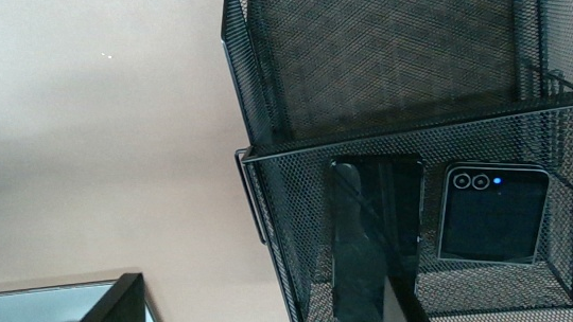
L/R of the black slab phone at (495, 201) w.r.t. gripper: right
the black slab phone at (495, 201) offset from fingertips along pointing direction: 13.6 cm
